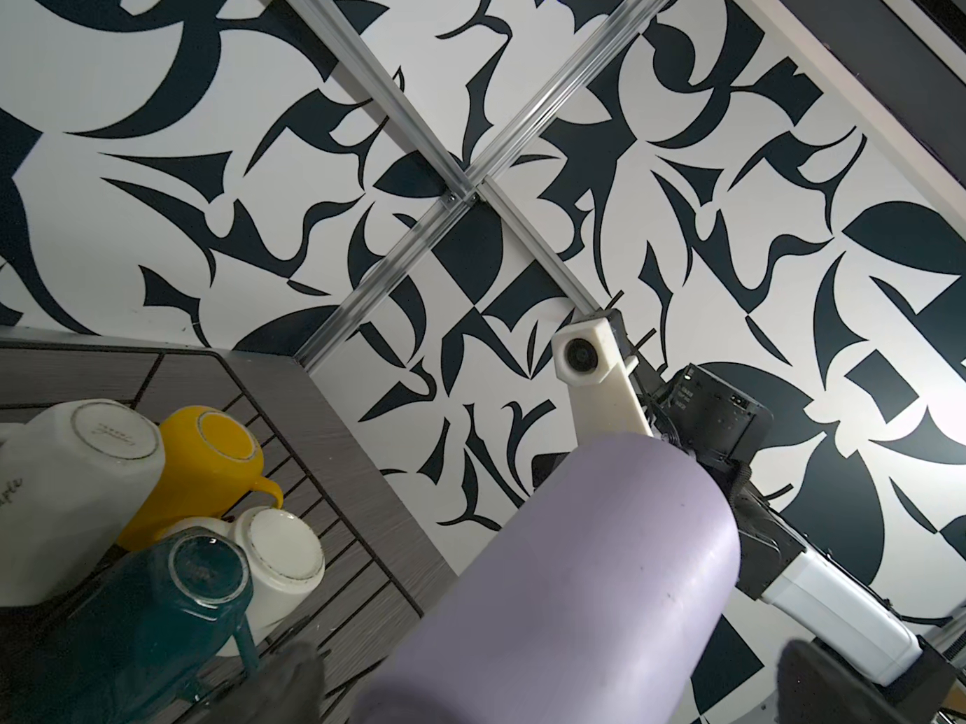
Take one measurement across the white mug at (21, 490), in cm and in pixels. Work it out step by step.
Physical size ≈ 10.7 cm
Edges: (11, 423), (38, 602)
Size in the image = √((38 - 11)² + (602 - 423)²) = 181 px
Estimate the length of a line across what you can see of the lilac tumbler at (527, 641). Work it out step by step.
Physical size ≈ 6.4 cm
Edges: (444, 598), (669, 716)
Size in the image = √((669 - 444)² + (716 - 598)²) = 254 px
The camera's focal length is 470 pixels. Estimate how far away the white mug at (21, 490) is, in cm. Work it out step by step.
Distance = focal length · physical size / size in the image = 470 · 10.7 / 181 = 27.8 cm
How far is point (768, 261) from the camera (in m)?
0.760
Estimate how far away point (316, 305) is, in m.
0.807
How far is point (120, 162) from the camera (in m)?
0.441
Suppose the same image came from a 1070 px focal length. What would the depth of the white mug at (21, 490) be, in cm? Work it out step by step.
Distance = focal length · physical size / size in the image = 1070 · 10.7 / 181 = 63.3 cm
